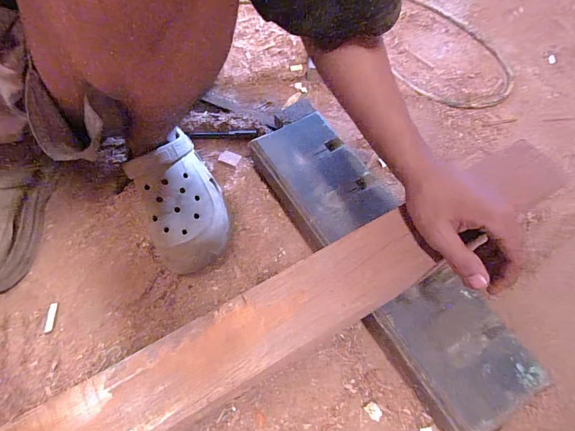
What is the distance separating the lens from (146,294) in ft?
1.471

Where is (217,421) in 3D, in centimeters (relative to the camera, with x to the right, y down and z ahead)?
(-8.1, 23.9, 37.2)

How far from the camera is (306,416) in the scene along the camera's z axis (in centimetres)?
38.4

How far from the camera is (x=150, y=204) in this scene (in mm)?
430

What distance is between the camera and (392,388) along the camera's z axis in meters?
0.393

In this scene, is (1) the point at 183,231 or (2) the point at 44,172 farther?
(2) the point at 44,172

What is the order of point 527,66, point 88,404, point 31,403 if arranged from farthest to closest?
1. point 527,66
2. point 31,403
3. point 88,404

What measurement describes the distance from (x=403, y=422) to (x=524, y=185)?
465 millimetres

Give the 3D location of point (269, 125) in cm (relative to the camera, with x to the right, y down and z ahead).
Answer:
(-3.4, -15.7, 59.7)

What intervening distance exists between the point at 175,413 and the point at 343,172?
0.367 metres

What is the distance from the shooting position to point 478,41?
720 millimetres

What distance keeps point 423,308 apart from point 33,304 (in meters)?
0.510

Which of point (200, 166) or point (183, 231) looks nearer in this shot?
point (183, 231)

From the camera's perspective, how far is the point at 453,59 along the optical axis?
707 millimetres

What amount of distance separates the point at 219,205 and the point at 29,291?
0.950ft

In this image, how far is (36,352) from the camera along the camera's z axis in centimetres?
40.3

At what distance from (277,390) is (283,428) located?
0.135ft

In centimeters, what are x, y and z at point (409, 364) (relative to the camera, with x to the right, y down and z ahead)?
(13.6, 16.7, 37.2)

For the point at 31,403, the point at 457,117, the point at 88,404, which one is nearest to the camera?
the point at 88,404

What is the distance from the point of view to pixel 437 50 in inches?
28.36

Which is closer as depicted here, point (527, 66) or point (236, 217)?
point (236, 217)

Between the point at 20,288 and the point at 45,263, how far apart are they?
44 millimetres

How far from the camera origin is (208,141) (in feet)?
1.879
